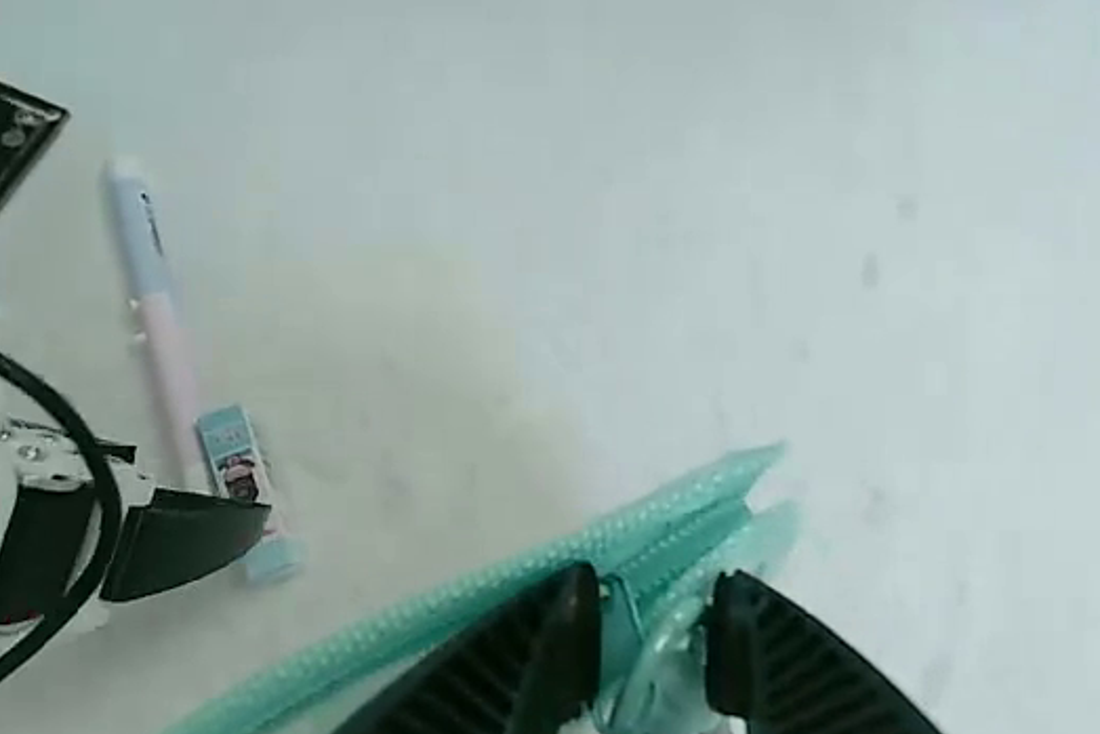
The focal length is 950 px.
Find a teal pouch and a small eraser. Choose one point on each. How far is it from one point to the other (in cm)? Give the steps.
Teal pouch: at (661, 547), depth ≈ 14.3 cm
Small eraser: at (240, 472), depth ≈ 31.7 cm
Difference across the image ≈ 14.2 cm
Depth difference = 31.7 − 14.3 = 17.4 cm
Distance = √(difference across the image² + depth difference²) = √(14.2² + 17.4²) = 22.5 cm
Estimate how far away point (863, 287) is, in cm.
34.6
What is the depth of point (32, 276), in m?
0.336
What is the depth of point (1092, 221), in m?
0.354
